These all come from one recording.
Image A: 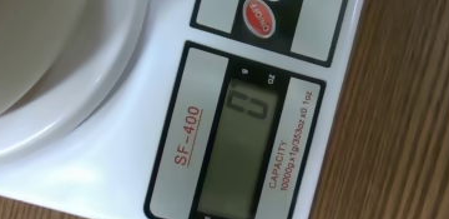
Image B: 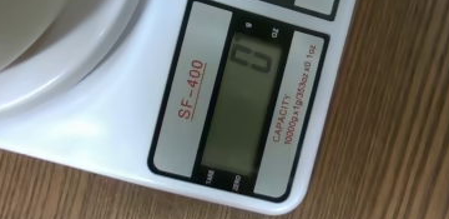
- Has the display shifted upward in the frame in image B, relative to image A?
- yes
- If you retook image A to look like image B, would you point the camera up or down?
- down
